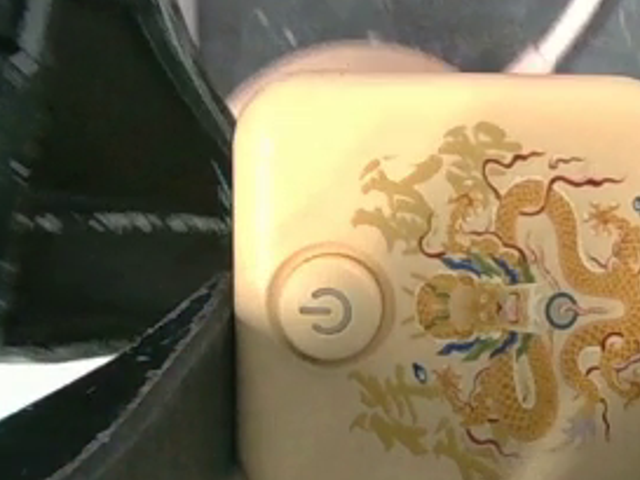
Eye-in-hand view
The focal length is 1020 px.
Tell me how far into the scene pixel (331,326) sits, measured from the camera.
Around 123 mm.

Based on this photo, what's the distance between pixel (331,326) and pixel (629,382)?
Approximately 36 mm.

What distance separates pixel (465,441) from the camera?
123 mm or so.

